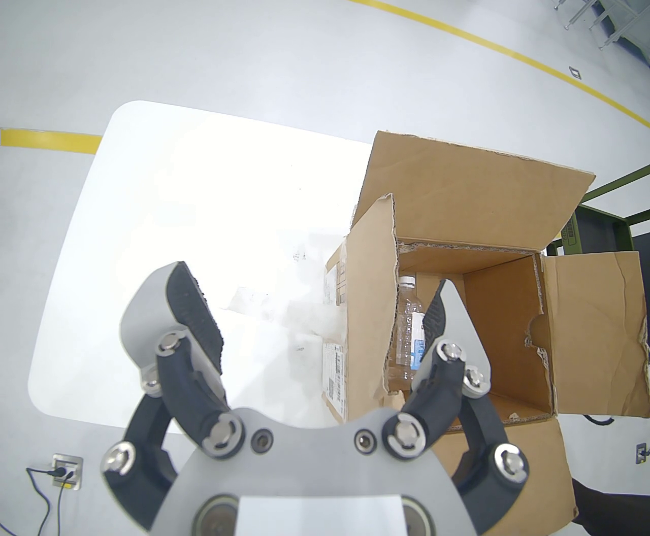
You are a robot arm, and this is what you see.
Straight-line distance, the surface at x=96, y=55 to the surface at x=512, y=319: 79 inches.
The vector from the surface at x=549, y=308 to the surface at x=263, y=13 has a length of 77 inches.
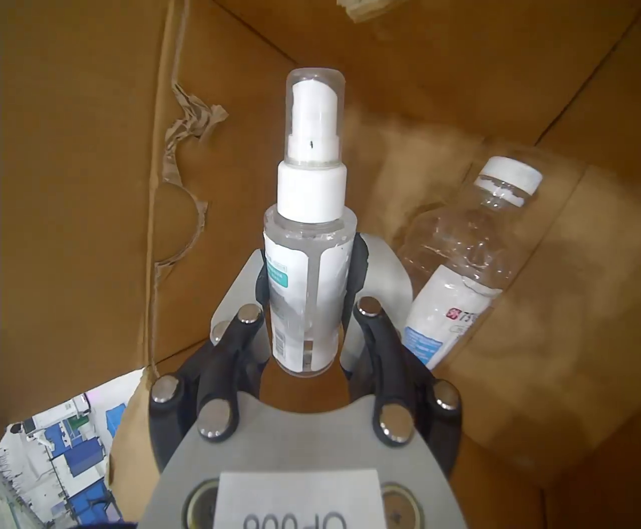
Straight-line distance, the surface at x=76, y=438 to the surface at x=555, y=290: 234 inches.
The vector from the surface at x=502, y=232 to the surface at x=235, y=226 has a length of 7 inches.
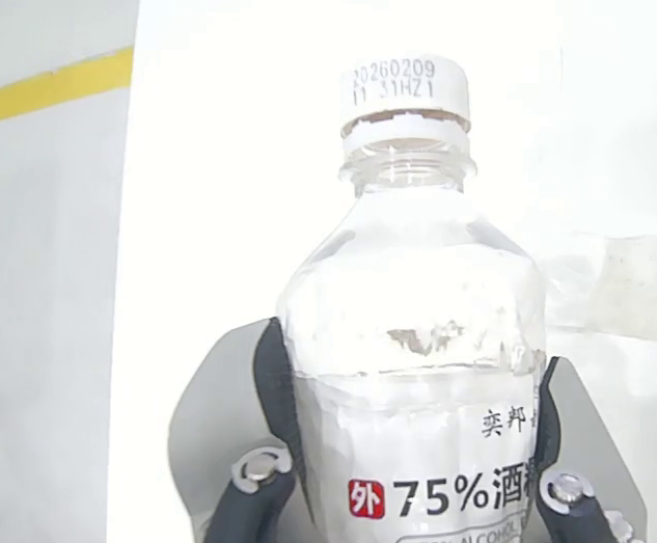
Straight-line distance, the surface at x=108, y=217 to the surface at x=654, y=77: 49 inches.
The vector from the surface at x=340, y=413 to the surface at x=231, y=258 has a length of 9 inches.
